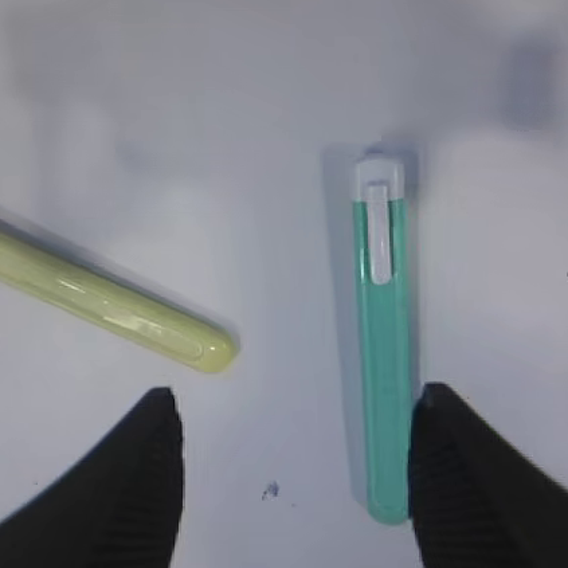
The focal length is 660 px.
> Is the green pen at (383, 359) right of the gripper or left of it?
Right
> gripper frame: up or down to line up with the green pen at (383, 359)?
Down
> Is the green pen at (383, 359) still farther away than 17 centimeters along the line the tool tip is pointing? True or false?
False
